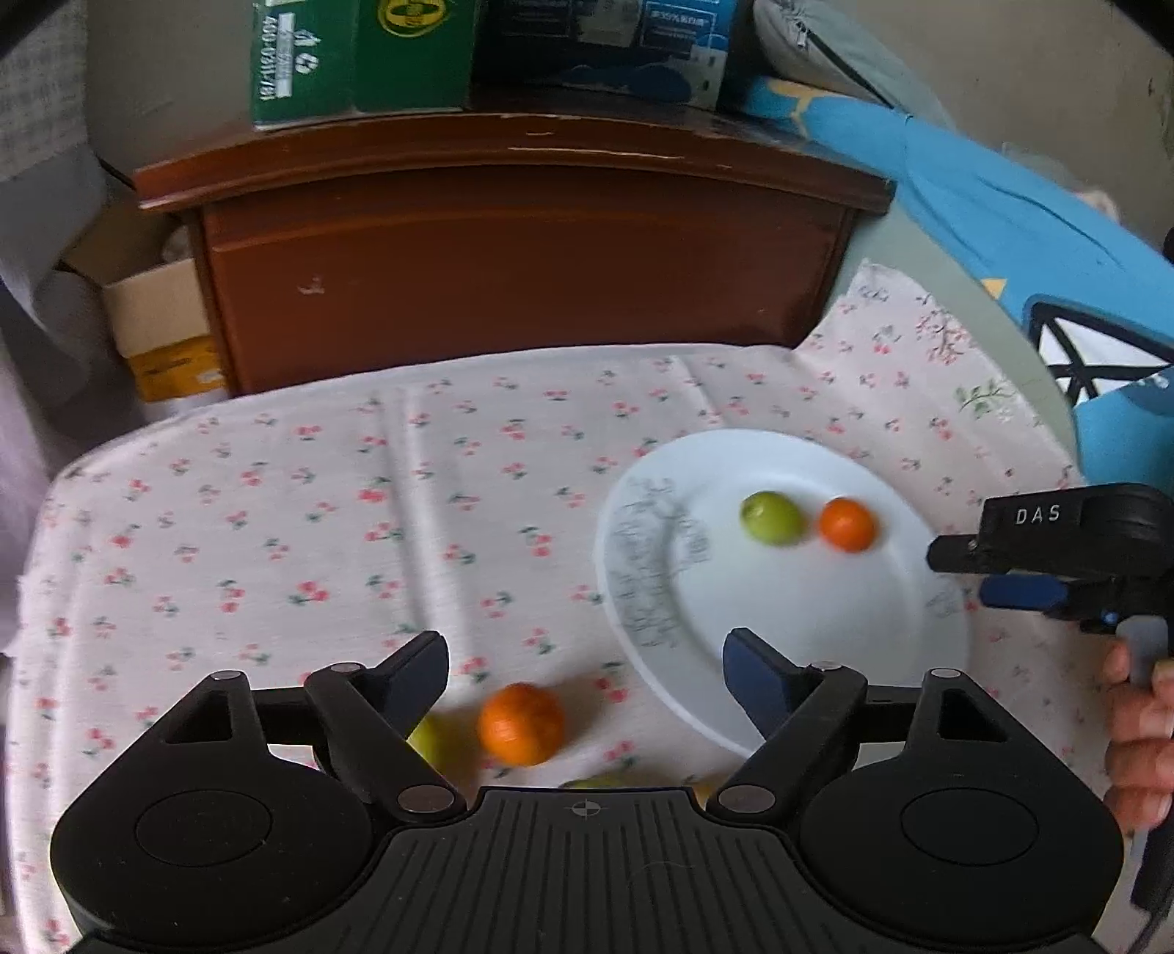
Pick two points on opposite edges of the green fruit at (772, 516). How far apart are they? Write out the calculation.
Real size ≈ 2.8 cm
Opposite edges: (769, 544), (776, 492)
Size in the image = √((776 − 769)² + (544 − 492)²) = 52 px
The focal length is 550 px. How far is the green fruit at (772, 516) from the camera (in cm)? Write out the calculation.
Depth = focal length × real size / size in the image = 550 × 2.8 / 52 = 29.6 cm
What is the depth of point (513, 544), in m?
0.262
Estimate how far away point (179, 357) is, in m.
0.381
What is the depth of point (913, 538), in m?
0.284
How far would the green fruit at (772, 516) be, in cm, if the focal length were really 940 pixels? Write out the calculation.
Depth = focal length × real size / size in the image = 940 × 2.8 / 52 = 50.6 cm
